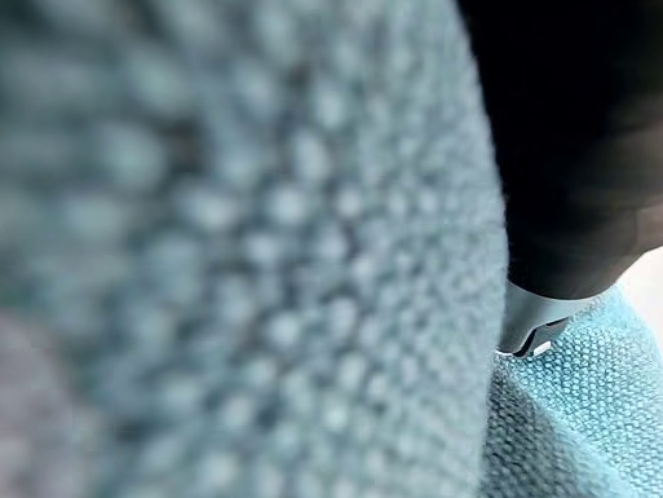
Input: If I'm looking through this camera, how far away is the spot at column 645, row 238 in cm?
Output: 6.8
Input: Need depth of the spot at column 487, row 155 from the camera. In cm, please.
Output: 6.0
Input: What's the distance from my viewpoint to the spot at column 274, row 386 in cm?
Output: 4.0
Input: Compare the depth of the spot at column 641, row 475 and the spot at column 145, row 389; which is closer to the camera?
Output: spot at column 145, row 389
